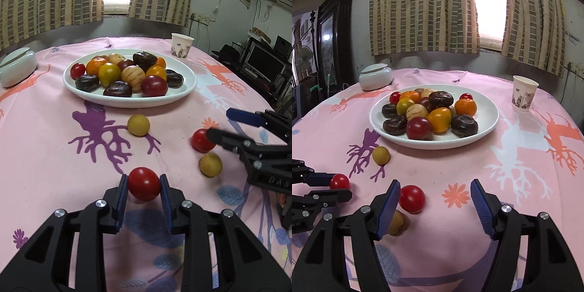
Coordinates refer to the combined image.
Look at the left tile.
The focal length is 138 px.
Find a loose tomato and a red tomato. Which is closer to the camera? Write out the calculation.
Loose tomato: pixel (203, 140), depth ≈ 15.3 cm
Red tomato: pixel (143, 187), depth ≈ 10.2 cm
Comparison: 10.2 < 15.3
Closer: red tomato
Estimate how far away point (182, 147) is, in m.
0.167
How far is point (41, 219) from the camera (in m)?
0.093
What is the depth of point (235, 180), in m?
0.145
